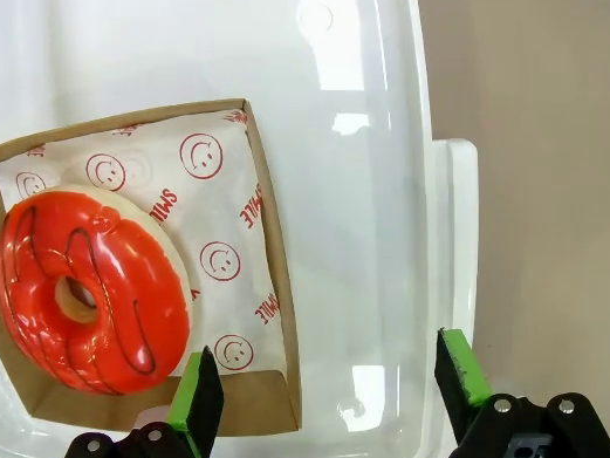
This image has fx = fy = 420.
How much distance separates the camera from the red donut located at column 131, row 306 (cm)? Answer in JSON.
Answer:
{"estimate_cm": 14.2}
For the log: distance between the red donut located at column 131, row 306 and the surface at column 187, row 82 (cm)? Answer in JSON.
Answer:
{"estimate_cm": 8.6}
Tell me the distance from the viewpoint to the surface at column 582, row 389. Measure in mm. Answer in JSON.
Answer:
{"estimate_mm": 196}
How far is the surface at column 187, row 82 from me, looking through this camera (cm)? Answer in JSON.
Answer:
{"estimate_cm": 15.1}
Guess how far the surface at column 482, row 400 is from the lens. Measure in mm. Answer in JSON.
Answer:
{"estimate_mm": 102}
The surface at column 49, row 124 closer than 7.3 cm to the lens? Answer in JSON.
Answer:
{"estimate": false}
